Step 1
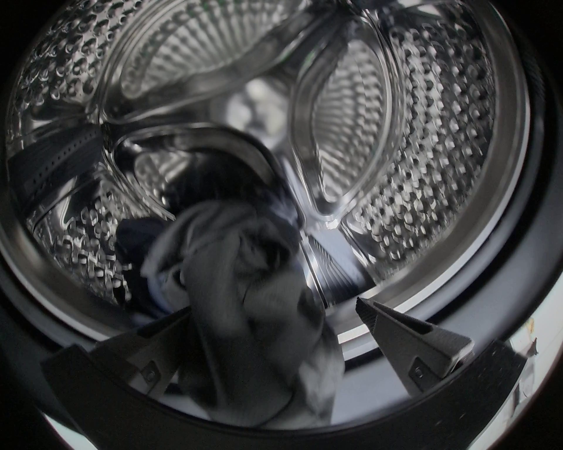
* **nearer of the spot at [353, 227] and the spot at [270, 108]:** spot at [270, 108]
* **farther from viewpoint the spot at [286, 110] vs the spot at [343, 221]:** spot at [343, 221]
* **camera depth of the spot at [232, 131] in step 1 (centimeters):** 18.2
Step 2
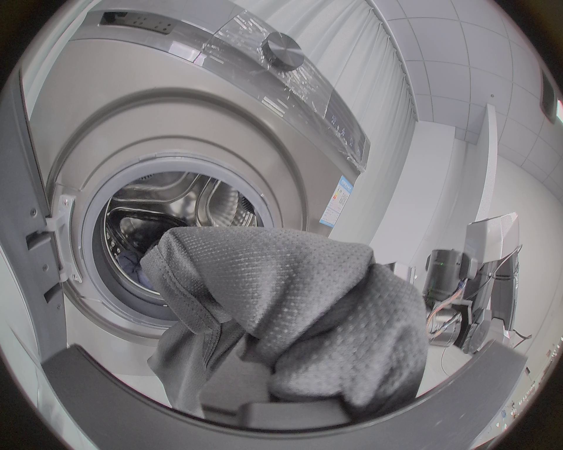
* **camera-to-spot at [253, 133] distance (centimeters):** 18.0
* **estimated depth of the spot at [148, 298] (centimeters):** 23.6
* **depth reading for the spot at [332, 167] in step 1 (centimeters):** 24.4
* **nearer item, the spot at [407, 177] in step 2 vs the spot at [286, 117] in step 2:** spot at [286, 117] in step 2
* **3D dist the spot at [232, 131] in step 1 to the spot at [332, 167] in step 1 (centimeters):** 16.8
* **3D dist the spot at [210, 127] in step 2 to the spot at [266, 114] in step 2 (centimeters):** 7.1
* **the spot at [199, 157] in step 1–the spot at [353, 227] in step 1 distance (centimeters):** 30.2
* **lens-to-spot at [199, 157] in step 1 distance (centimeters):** 19.9
